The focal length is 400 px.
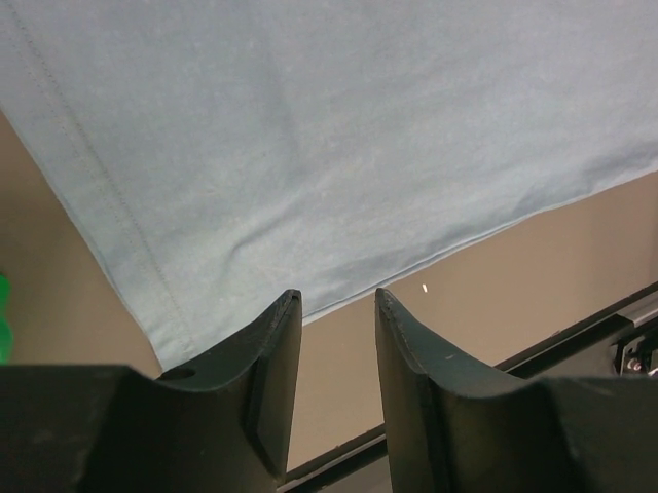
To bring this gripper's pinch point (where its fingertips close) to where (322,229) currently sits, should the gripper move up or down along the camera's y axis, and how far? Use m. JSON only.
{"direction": "up", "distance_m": 0.030}

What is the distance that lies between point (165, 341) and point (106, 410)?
0.23m

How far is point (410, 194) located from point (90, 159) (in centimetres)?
17.9

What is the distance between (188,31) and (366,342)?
0.737 feet

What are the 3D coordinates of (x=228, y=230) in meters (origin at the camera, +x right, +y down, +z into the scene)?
(-0.059, -0.009, 0.226)

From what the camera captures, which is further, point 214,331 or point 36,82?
point 214,331

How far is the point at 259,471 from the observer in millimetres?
78

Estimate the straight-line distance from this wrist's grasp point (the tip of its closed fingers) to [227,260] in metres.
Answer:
0.10

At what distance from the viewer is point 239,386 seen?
0.208ft

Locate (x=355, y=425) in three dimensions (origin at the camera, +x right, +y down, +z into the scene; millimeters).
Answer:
(17, 149, 333)

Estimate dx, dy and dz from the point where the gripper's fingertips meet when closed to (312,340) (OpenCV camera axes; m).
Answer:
(-0.016, 0.046, 0.130)

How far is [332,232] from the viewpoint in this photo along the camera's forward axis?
0.818 feet

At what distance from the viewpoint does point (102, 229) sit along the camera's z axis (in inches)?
8.01

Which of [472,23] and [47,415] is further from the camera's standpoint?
[472,23]

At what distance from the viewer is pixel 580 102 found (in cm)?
27.4

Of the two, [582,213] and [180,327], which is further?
[582,213]

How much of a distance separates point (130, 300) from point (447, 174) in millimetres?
207

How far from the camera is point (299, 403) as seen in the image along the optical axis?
0.30 meters

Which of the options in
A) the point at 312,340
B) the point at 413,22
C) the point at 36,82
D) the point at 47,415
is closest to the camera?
the point at 47,415

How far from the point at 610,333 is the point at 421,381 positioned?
0.44 metres

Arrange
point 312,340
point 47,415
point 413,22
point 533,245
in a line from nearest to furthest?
point 47,415
point 413,22
point 312,340
point 533,245

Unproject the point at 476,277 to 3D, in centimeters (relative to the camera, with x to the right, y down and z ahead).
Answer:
(11.0, 2.4, 31.0)

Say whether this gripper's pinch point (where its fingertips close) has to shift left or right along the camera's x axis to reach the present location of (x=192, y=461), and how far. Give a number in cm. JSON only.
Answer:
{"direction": "left", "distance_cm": 1.9}

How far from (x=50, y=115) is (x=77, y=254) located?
2.68 inches

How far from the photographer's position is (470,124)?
25.2cm

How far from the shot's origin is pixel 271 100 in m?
0.21

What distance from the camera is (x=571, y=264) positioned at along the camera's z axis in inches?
13.53
